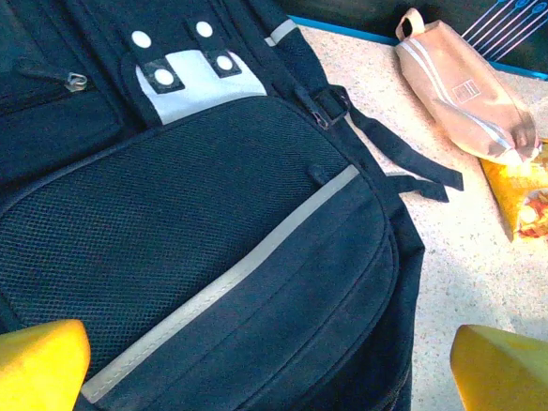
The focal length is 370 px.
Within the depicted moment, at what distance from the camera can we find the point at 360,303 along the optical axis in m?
0.247

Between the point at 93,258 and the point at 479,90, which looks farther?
the point at 479,90

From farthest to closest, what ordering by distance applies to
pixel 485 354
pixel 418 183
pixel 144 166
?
pixel 418 183, pixel 144 166, pixel 485 354

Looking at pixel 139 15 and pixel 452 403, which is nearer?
pixel 139 15

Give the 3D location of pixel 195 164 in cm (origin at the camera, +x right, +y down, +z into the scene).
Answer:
(-5.0, -2.6, 23.4)

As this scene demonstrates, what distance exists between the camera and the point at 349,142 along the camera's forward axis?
357 mm

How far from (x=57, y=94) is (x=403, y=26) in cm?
43.6

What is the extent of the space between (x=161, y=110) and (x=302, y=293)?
0.515 feet

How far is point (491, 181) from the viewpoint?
1.522 ft

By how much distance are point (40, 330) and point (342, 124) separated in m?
0.320

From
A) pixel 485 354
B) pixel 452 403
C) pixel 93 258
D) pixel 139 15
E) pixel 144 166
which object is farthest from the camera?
pixel 452 403

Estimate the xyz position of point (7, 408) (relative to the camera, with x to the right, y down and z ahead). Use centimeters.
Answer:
(-5.0, 3.8, 6.6)

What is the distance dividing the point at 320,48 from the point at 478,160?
0.816ft

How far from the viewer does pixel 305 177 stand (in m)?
0.274

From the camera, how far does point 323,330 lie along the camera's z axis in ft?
0.738

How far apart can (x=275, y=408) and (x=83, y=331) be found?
0.482ft

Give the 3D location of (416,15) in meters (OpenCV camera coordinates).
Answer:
(0.181, -0.242, 0.470)

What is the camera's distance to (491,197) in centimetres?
46.0

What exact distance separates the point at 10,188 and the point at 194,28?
19.2 cm

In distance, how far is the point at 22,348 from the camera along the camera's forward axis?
7.3 centimetres

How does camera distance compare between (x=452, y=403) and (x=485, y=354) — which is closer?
(x=485, y=354)

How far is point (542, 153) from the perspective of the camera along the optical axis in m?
0.479

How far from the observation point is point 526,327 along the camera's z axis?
39.9 cm
